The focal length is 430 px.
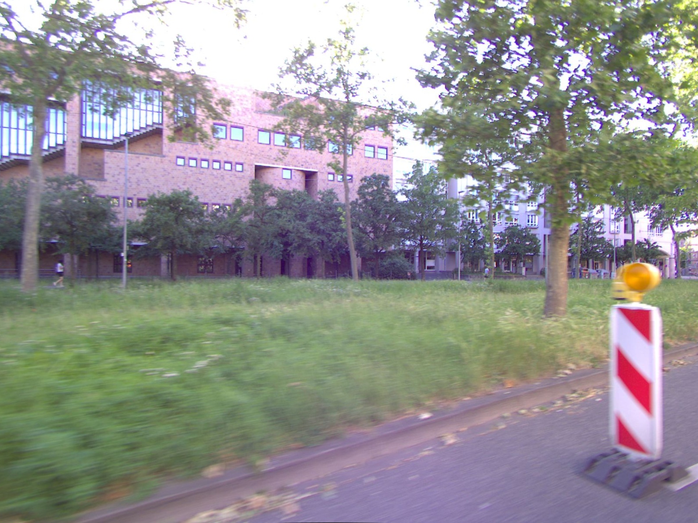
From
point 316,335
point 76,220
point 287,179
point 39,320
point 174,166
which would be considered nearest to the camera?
point 316,335

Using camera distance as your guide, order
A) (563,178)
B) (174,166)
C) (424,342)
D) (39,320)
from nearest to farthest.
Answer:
(424,342) → (563,178) → (39,320) → (174,166)

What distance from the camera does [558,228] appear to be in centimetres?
848

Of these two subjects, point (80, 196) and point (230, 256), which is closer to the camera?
point (80, 196)

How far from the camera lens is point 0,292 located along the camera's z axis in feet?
34.2

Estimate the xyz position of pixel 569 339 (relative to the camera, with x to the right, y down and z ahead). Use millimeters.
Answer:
(3343, 1142, 6667)

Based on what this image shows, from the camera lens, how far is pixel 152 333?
5197mm

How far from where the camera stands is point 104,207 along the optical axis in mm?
22843

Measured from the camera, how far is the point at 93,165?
43211 millimetres

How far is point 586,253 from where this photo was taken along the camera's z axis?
6492 cm

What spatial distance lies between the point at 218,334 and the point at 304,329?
4.75 ft

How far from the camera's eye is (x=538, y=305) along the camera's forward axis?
32.0ft

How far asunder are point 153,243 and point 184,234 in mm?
2272

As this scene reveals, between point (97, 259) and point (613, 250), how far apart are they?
68957mm

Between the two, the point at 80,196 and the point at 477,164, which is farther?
the point at 80,196

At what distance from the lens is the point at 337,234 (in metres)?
32.0

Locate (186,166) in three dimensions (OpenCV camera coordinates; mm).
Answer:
(-16830, -9428, 43768)

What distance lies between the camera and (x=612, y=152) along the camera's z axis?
6806mm

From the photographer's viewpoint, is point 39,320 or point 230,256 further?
point 230,256

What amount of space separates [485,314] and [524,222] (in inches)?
2409

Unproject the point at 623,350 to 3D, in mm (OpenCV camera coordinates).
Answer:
(2057, 644, 3298)

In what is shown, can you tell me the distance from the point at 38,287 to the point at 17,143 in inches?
1563

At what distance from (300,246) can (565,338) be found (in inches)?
1039
